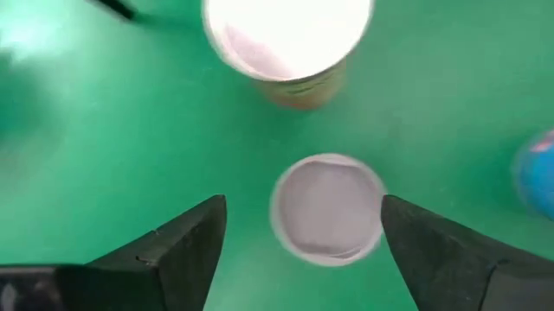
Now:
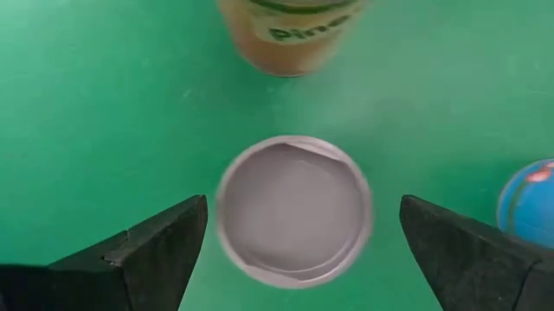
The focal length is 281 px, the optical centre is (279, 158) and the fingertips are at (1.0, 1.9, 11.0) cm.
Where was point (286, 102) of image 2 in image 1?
[311, 129]
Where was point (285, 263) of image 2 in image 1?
[331, 250]
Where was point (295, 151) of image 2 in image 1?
[323, 165]
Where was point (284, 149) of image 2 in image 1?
[314, 165]
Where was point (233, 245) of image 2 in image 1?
[293, 241]
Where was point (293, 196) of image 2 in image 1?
[326, 197]
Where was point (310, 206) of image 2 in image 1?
[340, 203]
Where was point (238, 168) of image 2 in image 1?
[284, 184]
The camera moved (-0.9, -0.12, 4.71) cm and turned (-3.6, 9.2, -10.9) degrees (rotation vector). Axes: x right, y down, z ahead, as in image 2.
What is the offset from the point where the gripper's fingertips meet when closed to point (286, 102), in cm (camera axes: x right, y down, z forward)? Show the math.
Match in image 1: (311, 129)
Lens distortion: small
Corrected for the turn = (311, 129) rotated by (3.6, -9.2, 10.9) degrees = (273, 114)
Disparity in x = 273 − 286 = -13 px
Pixels from centre = 273 − 279 = -6 px
Depth = (focal length × move right − pixels from centre × move ahead) ÷ disparity = (281 × (-0.9) − (-6) × 4.71) ÷ (-13) = (-252.9 − (-28.26)) ÷ (-13) = -224.64 ÷ (-13) = 17.3 cm
Right of the camera = (x − centre x) × depth ÷ focal length = (286 − 279) × 17.3 ÷ 281 = 0.4 cm
Down from the camera = (y − centre y) × depth ÷ focal length = (102 − 158) × 17.3 ÷ 281 = -3.4 cm
Offset = (right, down, depth) − fingertips = (0.4, -3.4, 17.3) − (1.0, 1.9, 11.0) = (-0.6, -5.3, 6.3) cm
Between the fingers? no
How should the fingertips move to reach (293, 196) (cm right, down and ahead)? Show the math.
Match in image 1: (326, 197)
Lens distortion: small
Corrected for the turn = (326, 197) rotated by (3.6, -9.2, 10.9) degrees = (274, 183)
Disparity in x = 274 − 293 = -19 px
Pixels from centre = 274 − 279 = -5 px
Depth = (focal length × move right − pixels from centre × move ahead) ÷ disparity = (281 × (-0.9) − (-5) × 4.71) ÷ (-19) = (-252.9 − (-23.55)) ÷ (-19) = -229.35 ÷ (-19) = 12.1 cm
Right of the camera = (x − centre x) × depth ÷ focal length = (293 − 279) × 12.1 ÷ 281 = 0.6 cm
Down from the camera = (y − centre y) × depth ÷ focal length = (196 − 158) × 12.1 ÷ 281 = 1.6 cm
Offset = (right, down, depth) − fingertips = (0.6, 1.6, 12.1) − (1.0, 1.9, 11.0) = (-0.4, -0.3, 1.1) cm
Between the fingers? maybe
